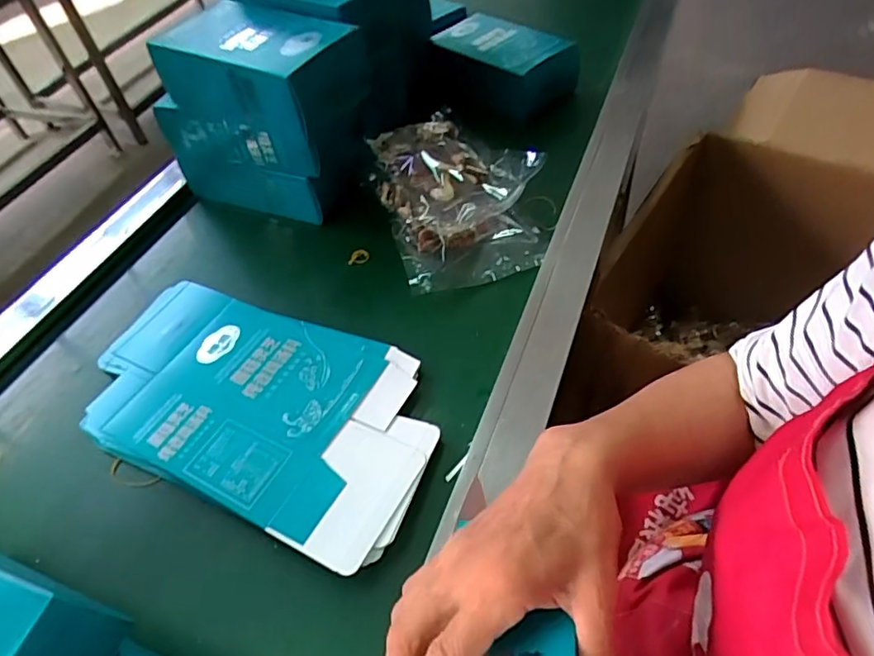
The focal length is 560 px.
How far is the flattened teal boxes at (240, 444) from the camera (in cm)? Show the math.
Edges: (112, 341), (412, 499)
True span ≈ 34.8 cm
Span in pixels = √((412 − 112)² + (499 − 341)²) = 339 px
Depth = focal length × true span ÷ span in pixels = 560 × 34.8 ÷ 339 = 57.5 cm
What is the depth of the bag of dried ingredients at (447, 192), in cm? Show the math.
Edges: (372, 162), (545, 162)
True span ≈ 22.5 cm
Span in pixels = 545 − 372 = 173 px
Depth = focal length × true span ÷ span in pixels = 560 × 22.5 ÷ 173 = 72.8 cm
